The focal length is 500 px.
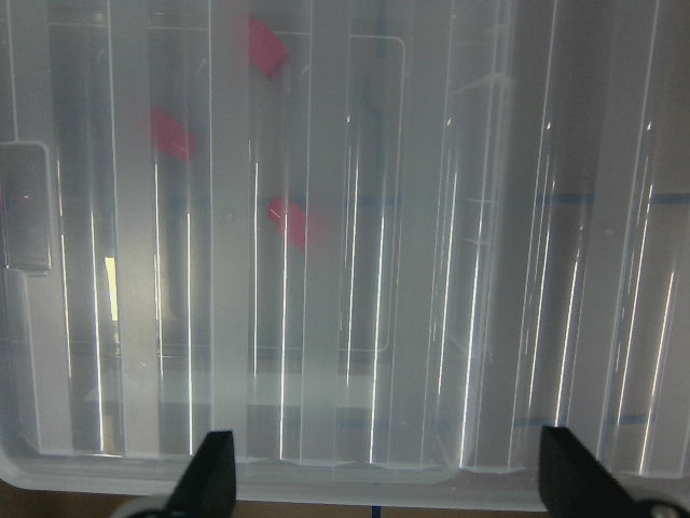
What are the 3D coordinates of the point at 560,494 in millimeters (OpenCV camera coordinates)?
(55, 63, 132)

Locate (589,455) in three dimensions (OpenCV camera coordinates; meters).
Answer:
(0.060, 0.051, 0.125)

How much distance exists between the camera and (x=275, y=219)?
1.072ft

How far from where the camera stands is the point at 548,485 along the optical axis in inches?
5.50

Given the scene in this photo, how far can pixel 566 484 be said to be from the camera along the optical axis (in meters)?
0.13

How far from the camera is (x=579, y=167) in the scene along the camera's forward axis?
1.038 ft

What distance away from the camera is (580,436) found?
0.35 meters

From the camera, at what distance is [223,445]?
134 millimetres

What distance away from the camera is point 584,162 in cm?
31.6

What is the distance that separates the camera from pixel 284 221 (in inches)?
12.88

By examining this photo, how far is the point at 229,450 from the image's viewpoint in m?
0.14
